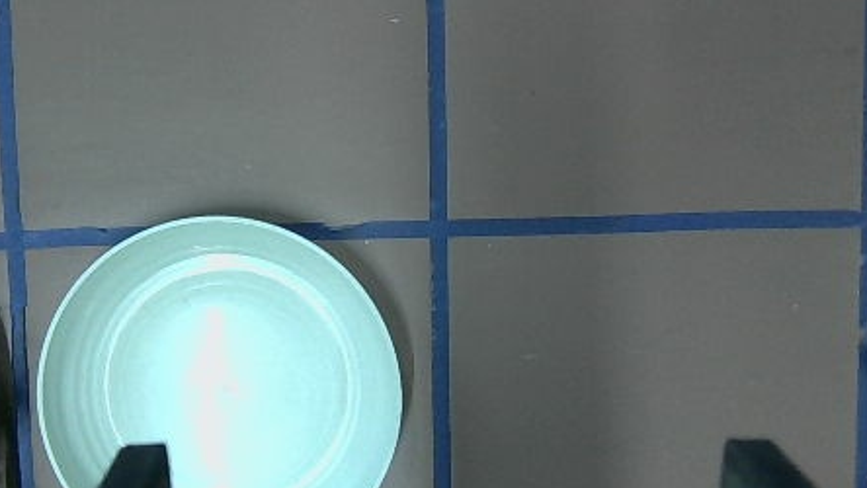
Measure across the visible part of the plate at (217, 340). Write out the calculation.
Physical size ≈ 19.7 cm
Opposite edges: (67, 296), (376, 487)
Size in the image = √((376 - 67)² + (487 - 296)²) = 363 px
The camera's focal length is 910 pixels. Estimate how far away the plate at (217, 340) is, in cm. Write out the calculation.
Depth = focal length × physical size / size in the image = 910 × 19.7 / 363 = 49.4 cm
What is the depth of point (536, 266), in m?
0.51
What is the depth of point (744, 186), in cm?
50.7
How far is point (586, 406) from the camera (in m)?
0.52
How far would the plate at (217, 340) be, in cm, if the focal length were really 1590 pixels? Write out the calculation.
Depth = focal length × physical size / size in the image = 1590 × 19.7 / 363 = 86.3 cm
